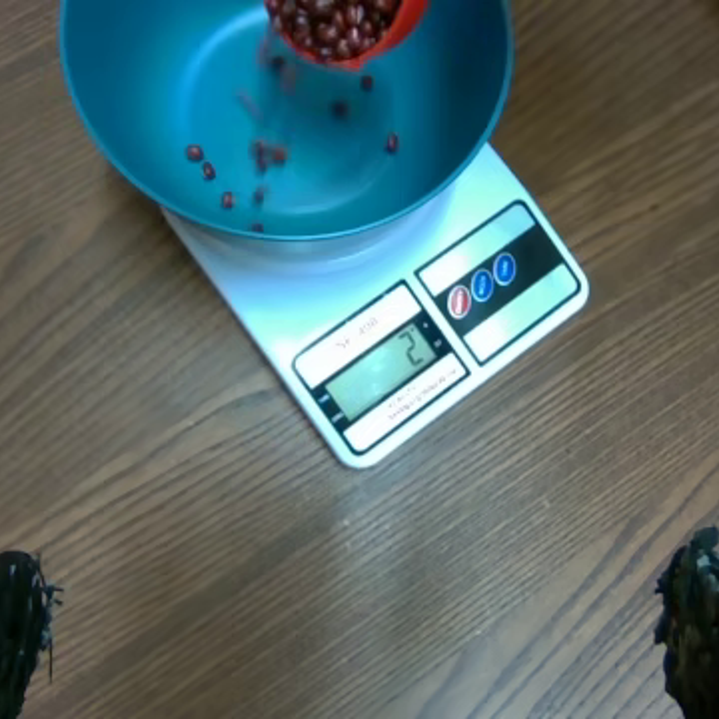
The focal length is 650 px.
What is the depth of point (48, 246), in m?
0.32
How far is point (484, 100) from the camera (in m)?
0.25
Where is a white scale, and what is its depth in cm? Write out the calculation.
Position in the image: (388, 312)
Edges: (260, 346), (508, 168)
Size in the image = sqrt((508 - 260)**2 + (346 - 168)**2) = 305 px
Real size ~ 15.1 cm
Distance from the camera = focal length * real size / size in the image = 650 * 15.1 / 305 = 32.2 cm
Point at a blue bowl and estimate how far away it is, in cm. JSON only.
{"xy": [174, 82], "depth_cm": 29.0}
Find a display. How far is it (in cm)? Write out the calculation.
Position in the image: (402, 356)
Edges: (336, 404), (426, 338)
Size in the image = sqrt((426 - 336)**2 + (404 - 338)**2) = 112 px
Real size ~ 5.3 cm
Distance from the camera = focal length * real size / size in the image = 650 * 5.3 / 112 = 30.8 cm
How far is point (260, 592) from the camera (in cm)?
29.9
